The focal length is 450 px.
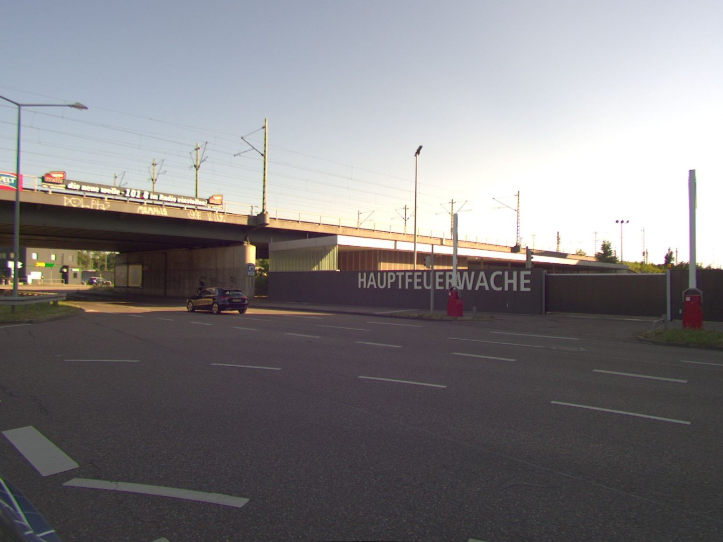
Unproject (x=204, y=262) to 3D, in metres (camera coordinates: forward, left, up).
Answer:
(43.49, 15.07, 0.77)

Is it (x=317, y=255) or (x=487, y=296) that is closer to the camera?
(x=487, y=296)

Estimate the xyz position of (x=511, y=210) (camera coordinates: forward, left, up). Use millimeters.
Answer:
(67684, -22685, 8918)

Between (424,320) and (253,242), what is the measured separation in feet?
77.7

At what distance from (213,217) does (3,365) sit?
29256mm

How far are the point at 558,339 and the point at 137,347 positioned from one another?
1214 centimetres

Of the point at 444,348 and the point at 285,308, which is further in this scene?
the point at 285,308

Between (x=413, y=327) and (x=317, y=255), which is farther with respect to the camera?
(x=317, y=255)

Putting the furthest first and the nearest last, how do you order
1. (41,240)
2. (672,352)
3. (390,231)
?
1. (390,231)
2. (41,240)
3. (672,352)

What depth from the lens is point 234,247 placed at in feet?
148

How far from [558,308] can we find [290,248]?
2101 cm

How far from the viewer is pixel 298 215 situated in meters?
41.9

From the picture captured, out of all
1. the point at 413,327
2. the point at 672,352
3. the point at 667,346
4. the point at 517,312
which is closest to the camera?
the point at 672,352

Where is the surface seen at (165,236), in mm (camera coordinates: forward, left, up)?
(35923, 15562, 2648)

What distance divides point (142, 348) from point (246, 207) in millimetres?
29199

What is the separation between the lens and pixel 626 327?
57.1 ft

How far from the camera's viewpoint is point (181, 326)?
55.8 feet

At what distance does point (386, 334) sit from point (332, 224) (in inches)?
1193

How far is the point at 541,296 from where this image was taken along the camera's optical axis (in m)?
23.0

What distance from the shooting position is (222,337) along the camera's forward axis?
43.4 ft

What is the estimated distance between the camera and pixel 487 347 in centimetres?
1205

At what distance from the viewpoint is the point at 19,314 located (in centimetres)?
1740

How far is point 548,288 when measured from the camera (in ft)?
76.1
